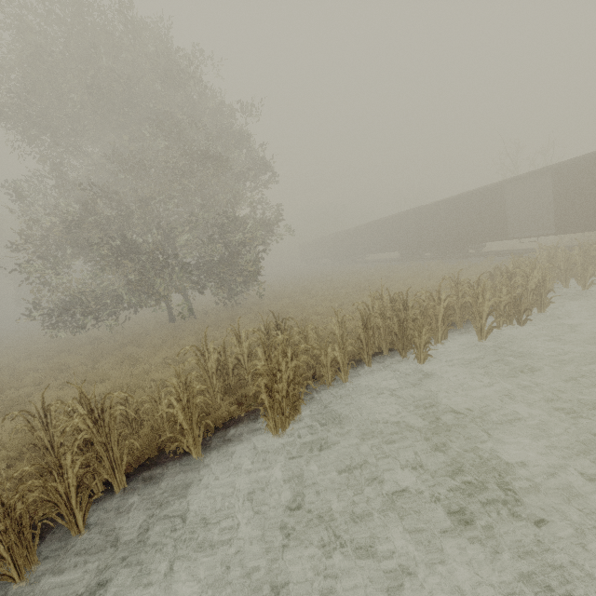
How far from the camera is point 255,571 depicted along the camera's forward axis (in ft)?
12.2

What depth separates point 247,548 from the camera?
4000mm

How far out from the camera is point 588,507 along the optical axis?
12.7 feet

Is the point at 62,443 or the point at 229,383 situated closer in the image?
the point at 62,443

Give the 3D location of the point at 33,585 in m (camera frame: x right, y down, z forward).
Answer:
(-3.47, 3.77, 3.91)

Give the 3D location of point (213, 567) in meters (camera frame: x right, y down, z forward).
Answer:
(-1.08, 3.45, 3.81)

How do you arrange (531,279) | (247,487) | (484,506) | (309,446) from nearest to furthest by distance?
(484,506) → (247,487) → (309,446) → (531,279)

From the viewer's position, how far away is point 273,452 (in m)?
5.74

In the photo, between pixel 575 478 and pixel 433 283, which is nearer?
pixel 575 478

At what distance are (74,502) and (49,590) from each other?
946 millimetres

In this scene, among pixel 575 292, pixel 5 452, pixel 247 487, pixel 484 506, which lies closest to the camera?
pixel 484 506

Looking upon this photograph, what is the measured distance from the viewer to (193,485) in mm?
5188

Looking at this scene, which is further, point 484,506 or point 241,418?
point 241,418

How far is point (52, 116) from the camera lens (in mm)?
15805

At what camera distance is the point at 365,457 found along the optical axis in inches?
208

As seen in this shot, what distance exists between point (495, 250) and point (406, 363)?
769 inches

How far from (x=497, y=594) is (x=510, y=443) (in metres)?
2.57

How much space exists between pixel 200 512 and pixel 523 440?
18.0 ft

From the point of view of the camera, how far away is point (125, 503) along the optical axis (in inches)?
197

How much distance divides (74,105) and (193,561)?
18.4 metres

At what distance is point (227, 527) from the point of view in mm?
4332

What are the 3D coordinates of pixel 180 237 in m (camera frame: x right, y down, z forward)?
(-6.32, -3.28, 16.00)
